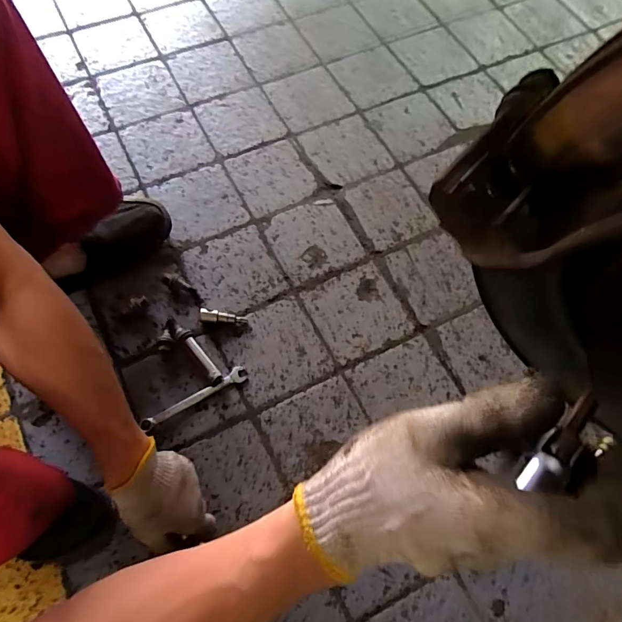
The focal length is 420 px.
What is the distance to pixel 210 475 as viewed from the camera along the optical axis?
575mm

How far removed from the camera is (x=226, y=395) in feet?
2.057

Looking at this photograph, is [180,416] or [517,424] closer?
[517,424]

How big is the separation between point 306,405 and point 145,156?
0.567 meters

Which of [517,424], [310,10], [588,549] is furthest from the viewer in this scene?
[310,10]

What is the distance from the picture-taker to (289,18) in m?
1.033

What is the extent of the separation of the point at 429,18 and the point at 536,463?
1.162 m

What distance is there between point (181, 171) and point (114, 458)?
573mm

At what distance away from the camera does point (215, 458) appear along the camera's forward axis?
58.7cm

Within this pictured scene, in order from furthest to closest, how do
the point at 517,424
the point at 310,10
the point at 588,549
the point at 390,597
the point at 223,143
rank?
the point at 310,10
the point at 223,143
the point at 390,597
the point at 517,424
the point at 588,549

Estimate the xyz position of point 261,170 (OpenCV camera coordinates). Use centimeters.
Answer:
(-9.6, -26.0, 82.3)

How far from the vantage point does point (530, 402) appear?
0.651 feet

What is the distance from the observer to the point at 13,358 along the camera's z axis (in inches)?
14.57

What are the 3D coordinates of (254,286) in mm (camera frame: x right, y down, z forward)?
(-98, -38, 716)

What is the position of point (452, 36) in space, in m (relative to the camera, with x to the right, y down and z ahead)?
(0.323, -0.628, 1.070)

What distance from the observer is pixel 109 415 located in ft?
1.380

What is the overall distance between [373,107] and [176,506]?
0.841m

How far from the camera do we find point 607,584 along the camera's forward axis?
0.558 metres

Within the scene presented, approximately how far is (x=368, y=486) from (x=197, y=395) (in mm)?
459

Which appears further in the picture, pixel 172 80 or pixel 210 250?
pixel 172 80

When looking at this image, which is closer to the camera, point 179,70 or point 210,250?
point 210,250

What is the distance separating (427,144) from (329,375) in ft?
1.722

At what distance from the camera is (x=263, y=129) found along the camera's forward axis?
0.866 metres
